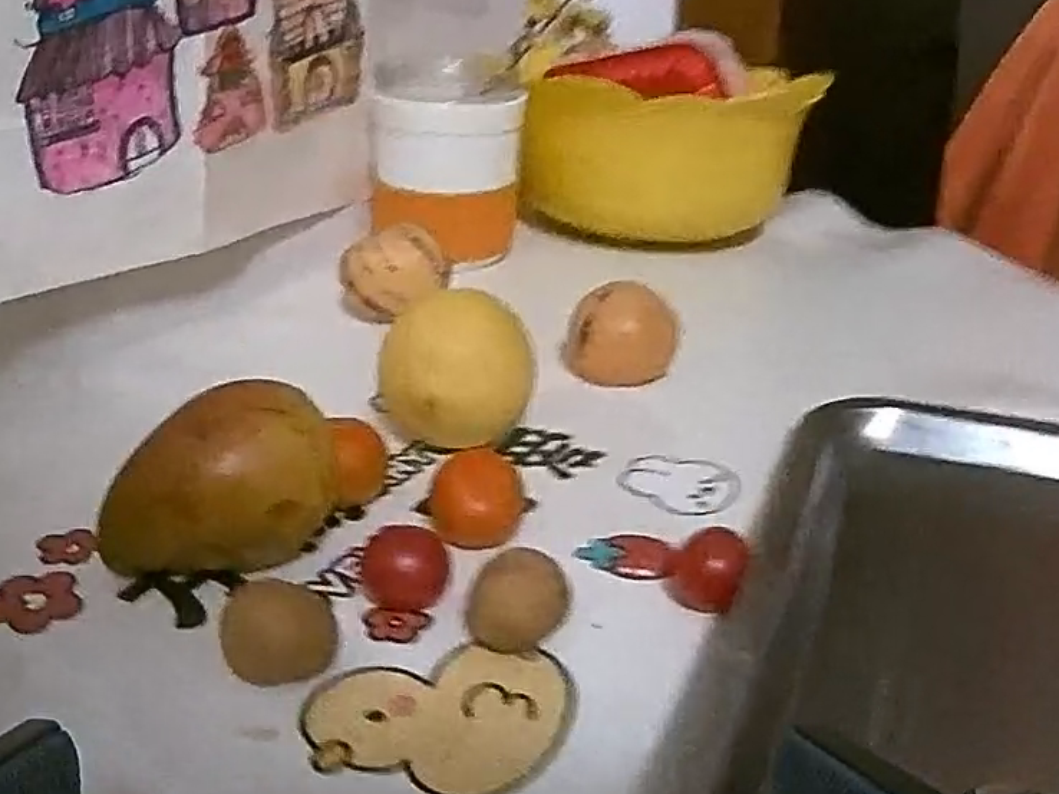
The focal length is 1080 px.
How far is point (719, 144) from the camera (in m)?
0.553
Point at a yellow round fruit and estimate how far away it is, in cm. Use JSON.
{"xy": [458, 365], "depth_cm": 36.2}
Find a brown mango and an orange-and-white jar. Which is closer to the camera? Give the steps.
Brown mango: at (224, 494), depth ≈ 29.0 cm
Orange-and-white jar: at (446, 171), depth ≈ 54.5 cm
Depths: 29.0 < 54.5
Closer to the camera: brown mango
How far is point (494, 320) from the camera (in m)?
0.370
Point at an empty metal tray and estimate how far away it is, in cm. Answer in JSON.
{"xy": [1032, 632], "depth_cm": 27.9}
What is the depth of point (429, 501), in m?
0.328
